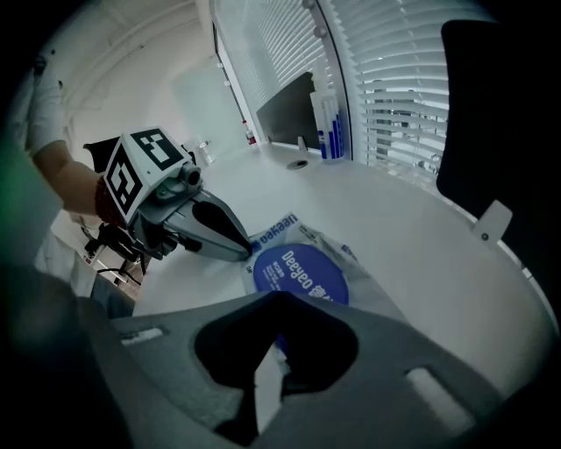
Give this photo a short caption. Two grippers at a white table
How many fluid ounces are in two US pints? 32 US fluid ounces
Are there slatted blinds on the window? Yes, there are.
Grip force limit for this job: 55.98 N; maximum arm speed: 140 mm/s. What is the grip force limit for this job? The grip force limit is 55.98 N.
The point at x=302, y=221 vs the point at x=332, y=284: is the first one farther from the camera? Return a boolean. true
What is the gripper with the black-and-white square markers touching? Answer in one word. Package
